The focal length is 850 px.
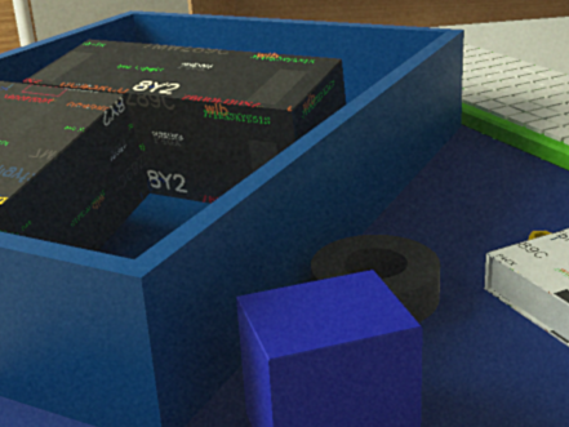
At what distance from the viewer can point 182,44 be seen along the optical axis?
2.372ft

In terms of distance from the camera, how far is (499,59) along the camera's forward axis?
2.476ft

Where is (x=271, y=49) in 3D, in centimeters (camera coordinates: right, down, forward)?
(-1.1, -13.3, 68.5)

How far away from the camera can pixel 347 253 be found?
426mm

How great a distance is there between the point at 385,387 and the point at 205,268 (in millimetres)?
85

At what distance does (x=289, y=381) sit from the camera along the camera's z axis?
0.288 meters

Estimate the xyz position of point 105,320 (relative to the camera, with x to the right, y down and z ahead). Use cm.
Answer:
(-6.6, 4.0, 31.4)

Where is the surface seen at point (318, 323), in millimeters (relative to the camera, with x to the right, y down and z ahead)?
(12, 39, 301)

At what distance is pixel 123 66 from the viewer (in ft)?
1.798

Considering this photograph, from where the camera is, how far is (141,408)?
1.066ft

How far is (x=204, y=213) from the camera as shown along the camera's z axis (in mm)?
344

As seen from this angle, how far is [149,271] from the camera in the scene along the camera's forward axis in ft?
0.987

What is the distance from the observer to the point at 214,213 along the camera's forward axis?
34.3cm

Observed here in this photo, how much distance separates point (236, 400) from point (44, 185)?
14.5 centimetres
